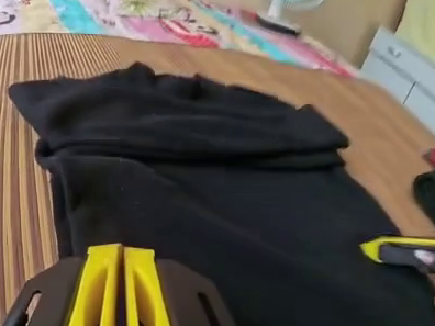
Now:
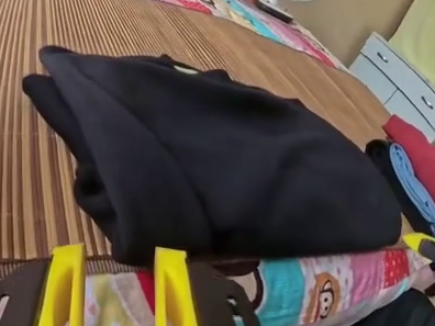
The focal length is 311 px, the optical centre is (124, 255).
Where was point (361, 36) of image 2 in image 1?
[368, 33]
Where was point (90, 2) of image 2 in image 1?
[79, 60]
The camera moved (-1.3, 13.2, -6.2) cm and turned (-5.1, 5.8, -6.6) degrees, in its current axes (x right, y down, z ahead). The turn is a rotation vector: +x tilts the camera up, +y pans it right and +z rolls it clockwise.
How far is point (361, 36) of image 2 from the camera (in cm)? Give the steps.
In image 1: (368, 33)
Lens distortion: too large to triangulate
Depth: about 151.5 cm
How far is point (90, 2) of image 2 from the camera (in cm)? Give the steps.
In image 1: (79, 60)
Lens distortion: too large to triangulate
Depth: about 56.4 cm
